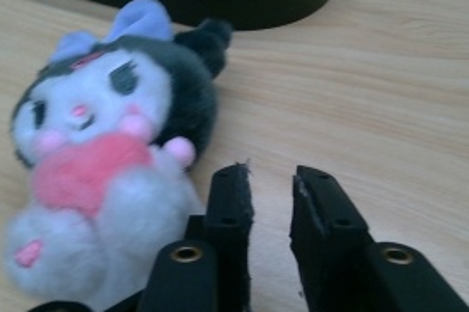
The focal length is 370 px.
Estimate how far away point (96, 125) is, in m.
0.11
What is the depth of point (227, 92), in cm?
18.6
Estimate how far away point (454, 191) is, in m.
0.16
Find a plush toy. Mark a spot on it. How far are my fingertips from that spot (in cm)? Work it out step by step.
Where the fingertips would meet: pixel (269, 205), depth ≈ 11.2 cm
Plush toy: pixel (113, 120), depth ≈ 11.1 cm
Ahead = object depth - fingertip depth = 11.1 - 11.2 = -0.1 cm
Right of the fingertips ≈ -4.7 cm
Down from the fingertips ≈ -2.6 cm
Distance = √(ahead² + right² + down²) = √((-0.1)² + (-4.7)² + (-2.6)²) = 5.4 cm
